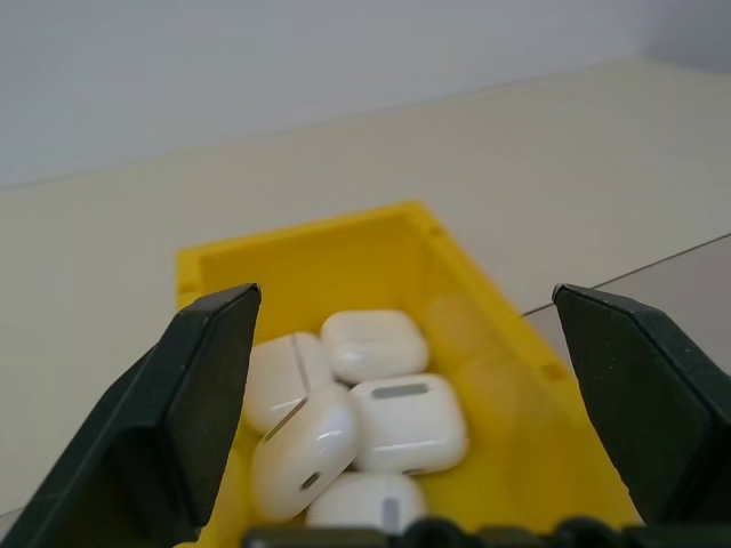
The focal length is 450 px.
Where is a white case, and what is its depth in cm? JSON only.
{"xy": [409, 416], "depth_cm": 18.7}
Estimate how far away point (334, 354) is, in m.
0.21
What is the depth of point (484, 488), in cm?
18.2
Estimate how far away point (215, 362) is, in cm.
7.2
